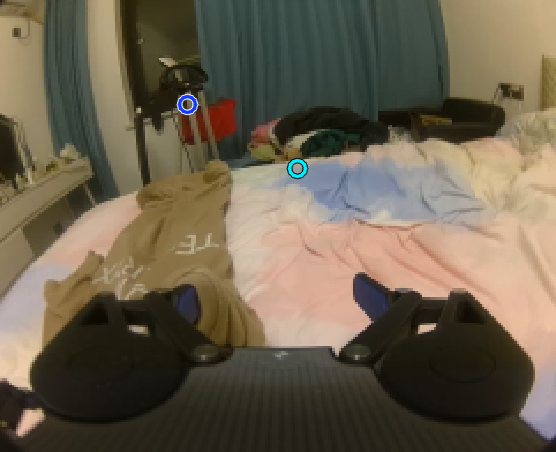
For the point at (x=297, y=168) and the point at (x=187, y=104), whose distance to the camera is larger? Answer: Of the two, the point at (x=297, y=168) and the point at (x=187, y=104), the farther is the point at (x=187, y=104).
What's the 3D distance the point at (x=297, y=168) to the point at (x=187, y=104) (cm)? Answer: The distance separating the point at (x=297, y=168) and the point at (x=187, y=104) is roughly 71.9 cm.
